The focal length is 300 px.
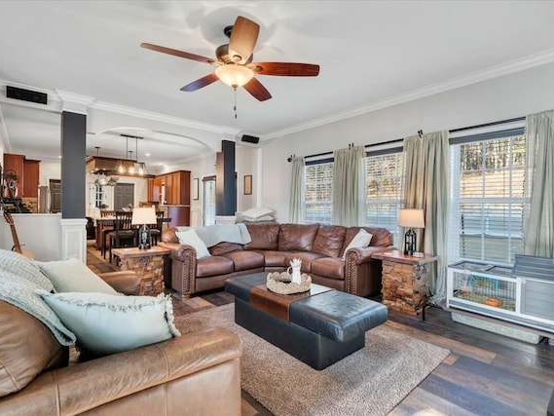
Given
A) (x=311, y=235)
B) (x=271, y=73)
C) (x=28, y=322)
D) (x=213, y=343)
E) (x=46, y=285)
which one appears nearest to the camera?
(x=28, y=322)

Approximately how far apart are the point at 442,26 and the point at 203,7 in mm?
2036

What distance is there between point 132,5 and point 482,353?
4023 millimetres

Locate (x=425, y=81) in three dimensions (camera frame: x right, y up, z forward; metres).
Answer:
(1.86, 1.58, 3.68)

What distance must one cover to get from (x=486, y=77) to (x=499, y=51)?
0.50 metres

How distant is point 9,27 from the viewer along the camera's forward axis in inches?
108

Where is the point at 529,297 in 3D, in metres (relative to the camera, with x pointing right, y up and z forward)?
(2.30, -0.82, 2.66)

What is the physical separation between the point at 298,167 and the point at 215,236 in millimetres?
2093

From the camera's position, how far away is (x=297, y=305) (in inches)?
92.4

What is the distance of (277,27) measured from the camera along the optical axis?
2.62 m

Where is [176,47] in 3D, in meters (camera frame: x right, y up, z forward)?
(-1.00, 1.61, 3.01)

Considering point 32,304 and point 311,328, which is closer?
point 32,304

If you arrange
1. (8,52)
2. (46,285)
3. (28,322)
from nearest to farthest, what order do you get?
(28,322) < (46,285) < (8,52)

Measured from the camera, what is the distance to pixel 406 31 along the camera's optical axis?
2643 millimetres

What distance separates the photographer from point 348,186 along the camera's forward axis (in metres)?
4.84

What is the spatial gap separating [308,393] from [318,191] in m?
3.96

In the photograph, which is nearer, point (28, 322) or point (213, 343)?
point (28, 322)

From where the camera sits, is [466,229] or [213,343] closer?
[213,343]

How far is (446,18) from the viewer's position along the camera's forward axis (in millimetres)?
2458

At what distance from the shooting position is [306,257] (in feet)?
14.4

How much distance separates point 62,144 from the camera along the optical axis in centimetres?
429

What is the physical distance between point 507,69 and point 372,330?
3.20 m

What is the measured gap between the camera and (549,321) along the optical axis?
2534mm
